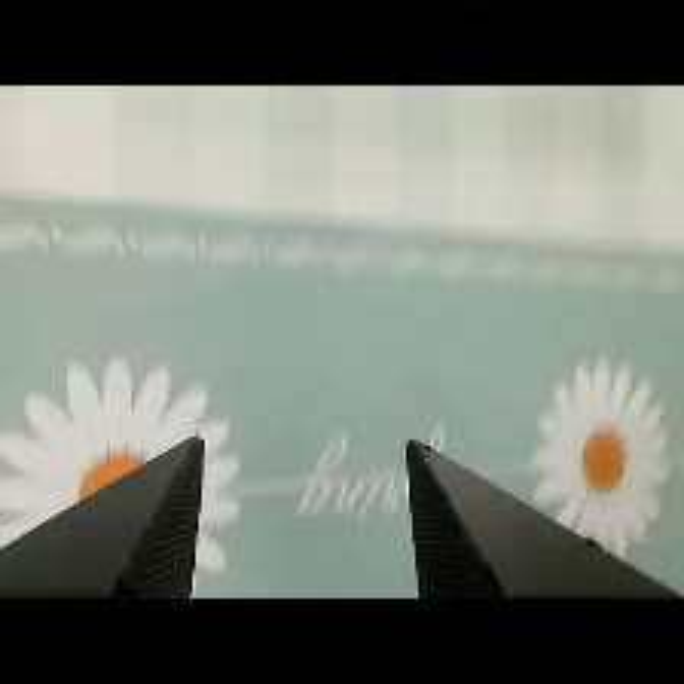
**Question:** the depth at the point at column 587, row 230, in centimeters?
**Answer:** Close to 46.6 cm.

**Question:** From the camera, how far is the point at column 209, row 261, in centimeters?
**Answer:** Roughly 36.3 cm.

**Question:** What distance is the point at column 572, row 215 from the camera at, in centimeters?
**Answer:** It's about 46.0 cm away.

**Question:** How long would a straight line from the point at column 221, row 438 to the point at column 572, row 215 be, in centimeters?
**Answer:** Around 26.2 cm.

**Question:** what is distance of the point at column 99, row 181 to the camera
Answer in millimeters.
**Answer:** 340 mm from the camera.

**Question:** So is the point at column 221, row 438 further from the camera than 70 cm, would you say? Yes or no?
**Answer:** no

